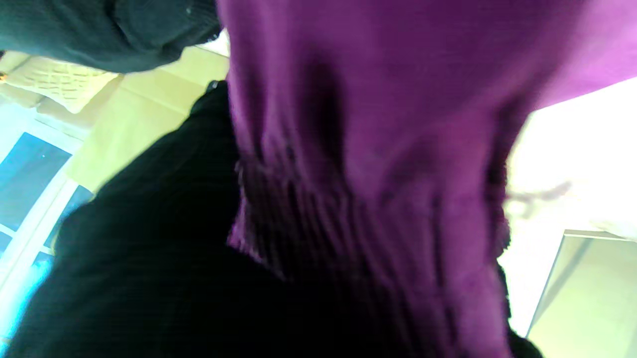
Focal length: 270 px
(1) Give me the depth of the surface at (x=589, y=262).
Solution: around 0.422 m
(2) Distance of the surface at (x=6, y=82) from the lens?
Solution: around 0.717 m
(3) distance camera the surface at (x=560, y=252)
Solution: around 0.440 m
